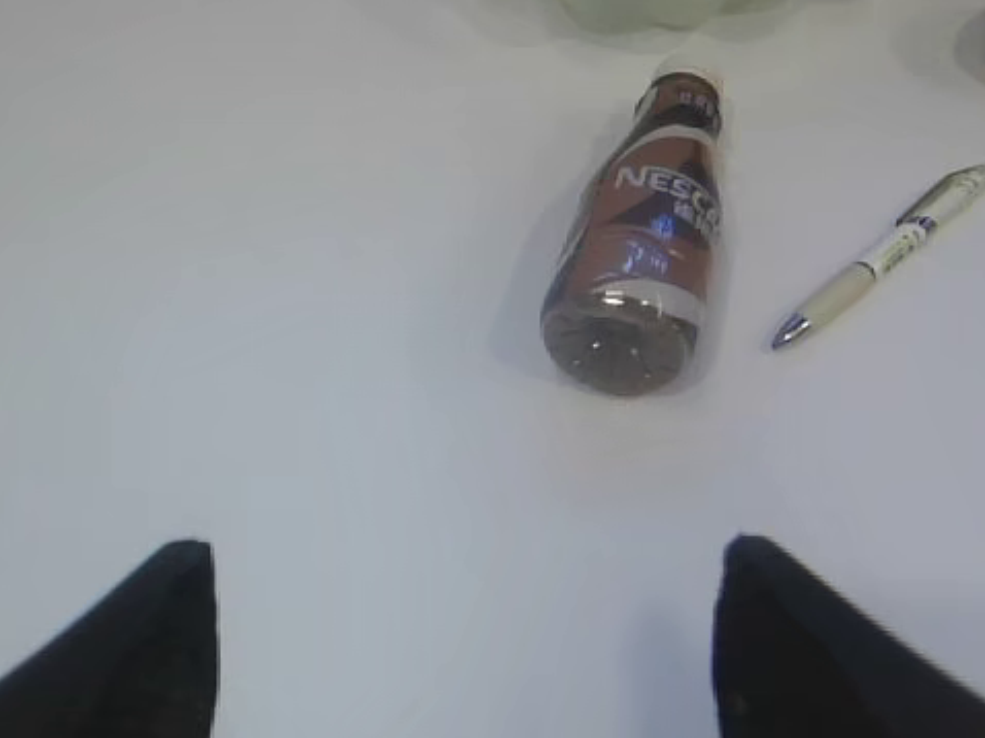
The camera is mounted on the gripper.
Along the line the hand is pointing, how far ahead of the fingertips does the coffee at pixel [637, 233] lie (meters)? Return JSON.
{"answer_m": 0.259}
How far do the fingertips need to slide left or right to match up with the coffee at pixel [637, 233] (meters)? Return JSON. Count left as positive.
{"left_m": -0.065}
